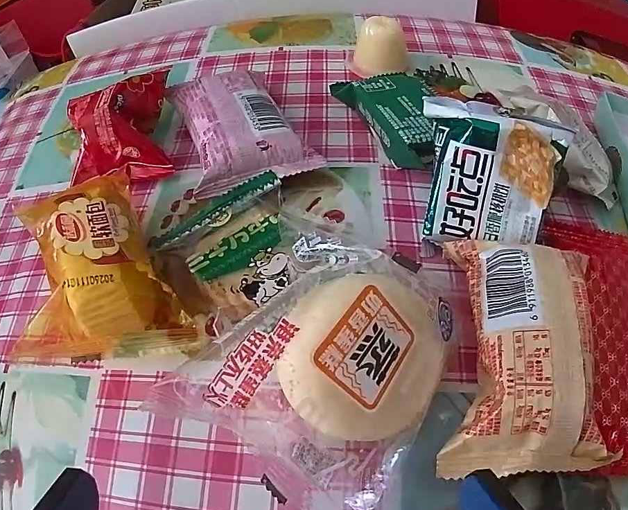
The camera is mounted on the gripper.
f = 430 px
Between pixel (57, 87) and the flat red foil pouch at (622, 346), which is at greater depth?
Pixel (57, 87)

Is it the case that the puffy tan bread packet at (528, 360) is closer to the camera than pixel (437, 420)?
Yes

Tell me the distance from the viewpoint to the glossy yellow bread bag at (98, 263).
About 14.6cm

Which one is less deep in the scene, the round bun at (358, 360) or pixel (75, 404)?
The round bun at (358, 360)

